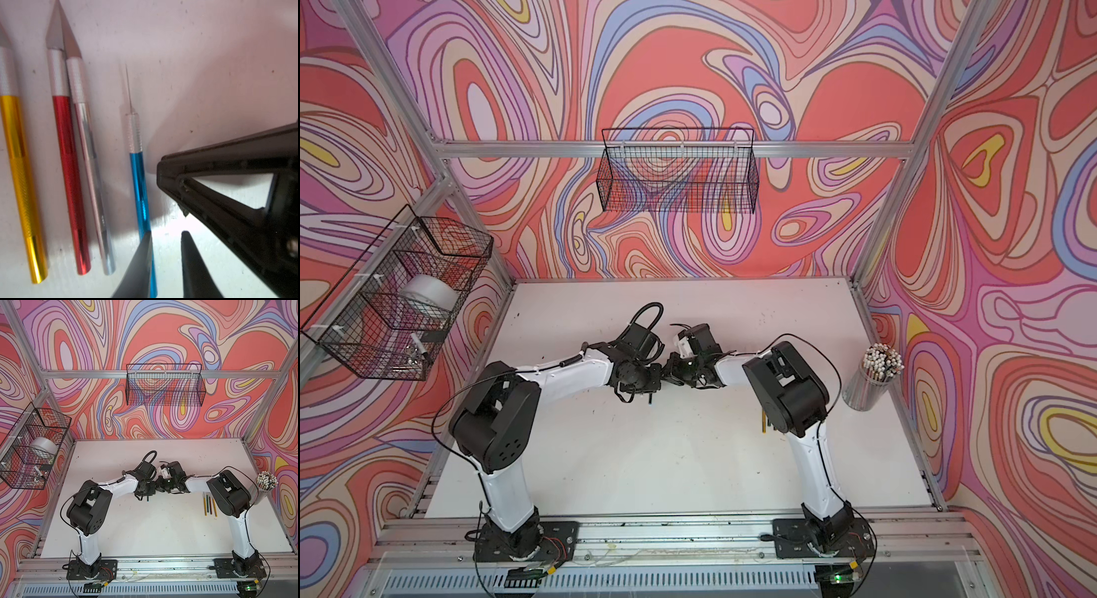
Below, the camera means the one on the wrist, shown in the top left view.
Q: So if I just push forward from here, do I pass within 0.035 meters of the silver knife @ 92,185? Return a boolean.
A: False
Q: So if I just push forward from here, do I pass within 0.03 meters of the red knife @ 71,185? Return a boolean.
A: False
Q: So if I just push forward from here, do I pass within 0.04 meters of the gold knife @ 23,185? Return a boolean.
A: False
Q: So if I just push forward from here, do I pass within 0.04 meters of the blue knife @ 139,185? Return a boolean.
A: True
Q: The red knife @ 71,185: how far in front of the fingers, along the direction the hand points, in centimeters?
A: About 0.8 centimeters, forward only.
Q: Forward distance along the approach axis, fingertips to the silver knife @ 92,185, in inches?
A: Something like 0.5 inches.
